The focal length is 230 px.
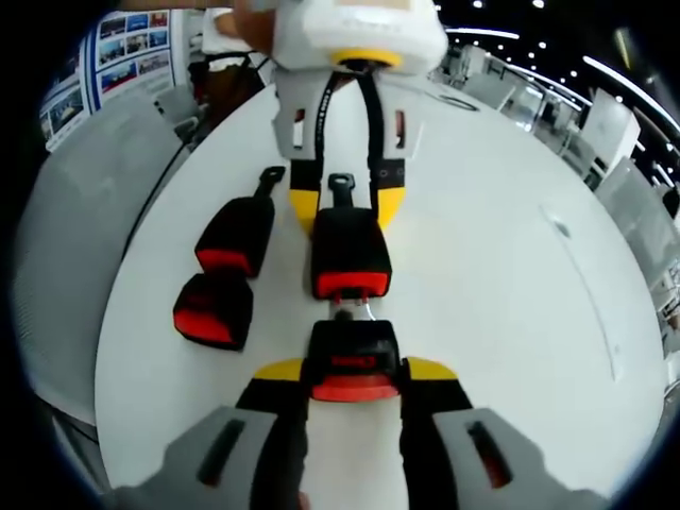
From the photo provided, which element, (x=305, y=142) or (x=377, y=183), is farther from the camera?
(x=377, y=183)

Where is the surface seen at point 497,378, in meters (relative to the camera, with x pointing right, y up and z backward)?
(0.112, -0.088, -0.121)

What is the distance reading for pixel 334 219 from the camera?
0.165 metres

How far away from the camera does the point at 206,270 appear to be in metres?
0.143

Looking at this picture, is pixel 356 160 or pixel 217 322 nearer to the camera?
pixel 217 322

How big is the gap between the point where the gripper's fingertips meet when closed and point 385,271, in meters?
0.059

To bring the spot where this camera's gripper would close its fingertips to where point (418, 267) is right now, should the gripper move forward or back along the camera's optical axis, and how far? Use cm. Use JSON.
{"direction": "forward", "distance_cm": 5.2}

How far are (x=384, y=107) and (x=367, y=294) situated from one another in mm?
123

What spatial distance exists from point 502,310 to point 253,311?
199 mm

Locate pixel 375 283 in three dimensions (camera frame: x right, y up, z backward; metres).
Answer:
(0.018, -0.015, -0.140)

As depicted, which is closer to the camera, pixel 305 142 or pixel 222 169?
pixel 305 142

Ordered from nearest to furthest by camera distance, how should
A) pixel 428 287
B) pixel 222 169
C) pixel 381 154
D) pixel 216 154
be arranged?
pixel 381 154
pixel 428 287
pixel 222 169
pixel 216 154

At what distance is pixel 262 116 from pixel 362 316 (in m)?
0.481

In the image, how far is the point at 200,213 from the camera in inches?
8.11

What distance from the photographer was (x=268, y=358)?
0.128m

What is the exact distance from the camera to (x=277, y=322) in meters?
0.144

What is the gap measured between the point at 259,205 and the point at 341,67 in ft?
0.408

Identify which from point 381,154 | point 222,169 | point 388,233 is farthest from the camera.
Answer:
point 222,169

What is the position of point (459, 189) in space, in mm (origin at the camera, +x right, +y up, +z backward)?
(145, 91, -254)

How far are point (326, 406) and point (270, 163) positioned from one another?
279 mm

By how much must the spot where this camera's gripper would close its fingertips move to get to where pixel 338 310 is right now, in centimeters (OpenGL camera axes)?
(-1.0, 2.7, -2.3)

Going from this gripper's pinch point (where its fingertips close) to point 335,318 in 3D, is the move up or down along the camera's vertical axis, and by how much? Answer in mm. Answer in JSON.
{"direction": "up", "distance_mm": 23}

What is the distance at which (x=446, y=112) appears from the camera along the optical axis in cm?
52.9

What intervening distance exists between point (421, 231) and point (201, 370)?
0.217 m

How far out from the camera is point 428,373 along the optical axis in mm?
85

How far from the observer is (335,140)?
1.024 feet

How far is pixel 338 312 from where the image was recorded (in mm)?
148
